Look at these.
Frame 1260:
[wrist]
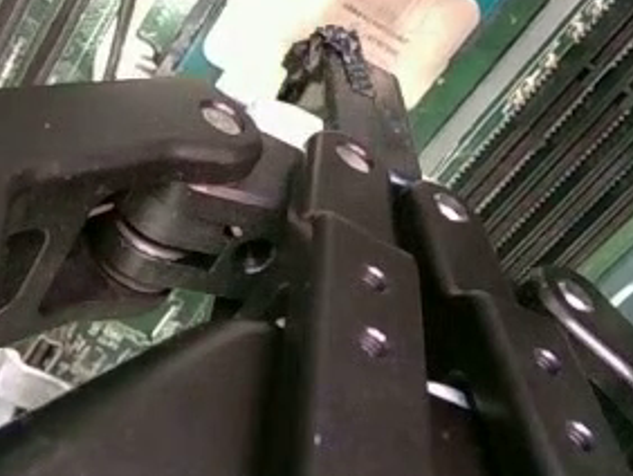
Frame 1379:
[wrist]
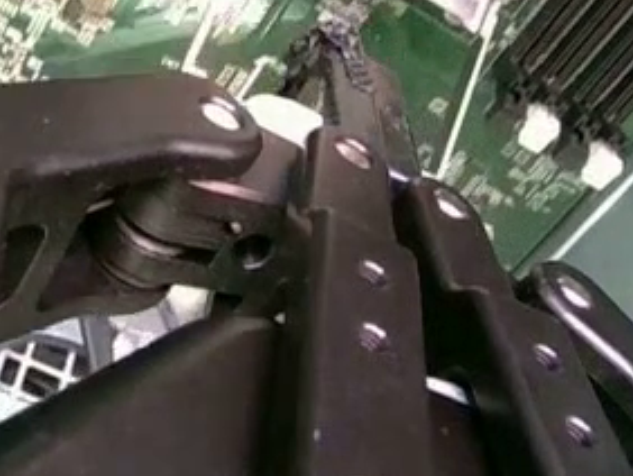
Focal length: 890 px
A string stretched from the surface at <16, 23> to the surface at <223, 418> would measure 7 inches.
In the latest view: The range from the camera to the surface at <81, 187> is 4 inches.
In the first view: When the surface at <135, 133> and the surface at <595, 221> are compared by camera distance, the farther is the surface at <595, 221>.
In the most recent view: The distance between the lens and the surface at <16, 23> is 8 inches.
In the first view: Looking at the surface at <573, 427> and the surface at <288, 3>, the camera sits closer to the surface at <573, 427>.
